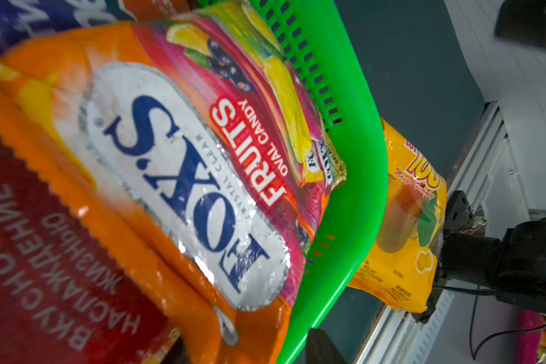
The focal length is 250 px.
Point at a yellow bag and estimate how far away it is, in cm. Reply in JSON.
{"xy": [398, 269], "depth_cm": 21.4}
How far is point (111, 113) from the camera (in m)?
0.07
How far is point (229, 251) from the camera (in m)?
0.09
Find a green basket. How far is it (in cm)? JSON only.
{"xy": [299, 12], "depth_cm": 14.1}
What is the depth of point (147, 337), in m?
0.10
